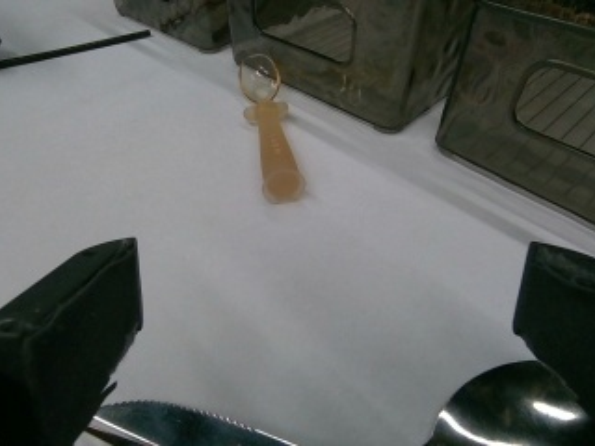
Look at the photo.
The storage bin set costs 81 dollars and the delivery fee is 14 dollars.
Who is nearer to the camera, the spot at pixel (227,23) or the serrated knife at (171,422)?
the serrated knife at (171,422)
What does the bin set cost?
The storage bin set costs 81 dollars.
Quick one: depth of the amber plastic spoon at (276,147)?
20.9 centimetres
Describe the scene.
A white surface holds an amber plastic spoon, with dark see-through containers behind it. A serrated metal blade and a shiny, rounded metal piece show along the bottom edge, and a thin black stick lies at the upper left. Two black gripper fingers frame the view.
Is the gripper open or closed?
The gripper is open, with its two black fingers wide apart.
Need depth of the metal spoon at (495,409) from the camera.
12.4 centimetres
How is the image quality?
Slightly dim and grainy.
